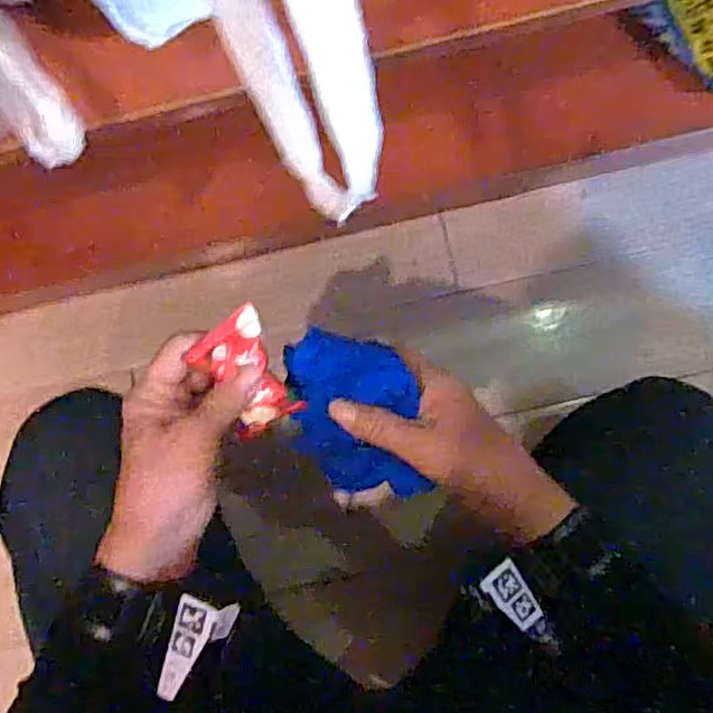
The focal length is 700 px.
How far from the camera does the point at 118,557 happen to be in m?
0.392

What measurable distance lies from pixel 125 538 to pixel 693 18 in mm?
670

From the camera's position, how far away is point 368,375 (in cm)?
44.6

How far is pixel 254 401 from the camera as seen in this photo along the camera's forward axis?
439 millimetres

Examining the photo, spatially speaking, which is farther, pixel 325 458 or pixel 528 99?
pixel 528 99

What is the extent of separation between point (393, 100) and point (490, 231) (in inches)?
7.43

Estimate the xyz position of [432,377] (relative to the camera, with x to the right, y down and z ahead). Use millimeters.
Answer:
(47, 14, 449)

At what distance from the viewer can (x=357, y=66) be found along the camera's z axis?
0.610 feet

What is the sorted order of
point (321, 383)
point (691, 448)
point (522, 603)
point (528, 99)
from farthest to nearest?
point (528, 99)
point (691, 448)
point (321, 383)
point (522, 603)

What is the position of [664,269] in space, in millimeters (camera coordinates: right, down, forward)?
(363, -103, 853)

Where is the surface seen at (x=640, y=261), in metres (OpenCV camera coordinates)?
(0.336, -0.113, 0.854)

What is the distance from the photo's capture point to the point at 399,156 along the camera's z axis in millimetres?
817

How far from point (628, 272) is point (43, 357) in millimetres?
757

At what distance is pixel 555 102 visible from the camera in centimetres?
78.6

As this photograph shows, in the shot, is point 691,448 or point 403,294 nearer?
point 691,448

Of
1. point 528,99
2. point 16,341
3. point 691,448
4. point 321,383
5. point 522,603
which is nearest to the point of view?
point 522,603

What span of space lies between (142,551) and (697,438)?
0.462 m

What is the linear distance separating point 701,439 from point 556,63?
423 millimetres

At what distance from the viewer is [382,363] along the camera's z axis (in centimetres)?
45.2

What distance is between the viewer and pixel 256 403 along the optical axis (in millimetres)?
441

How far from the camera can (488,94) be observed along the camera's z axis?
777mm

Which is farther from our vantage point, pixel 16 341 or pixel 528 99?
pixel 16 341

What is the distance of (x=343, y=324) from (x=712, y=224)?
44.4cm
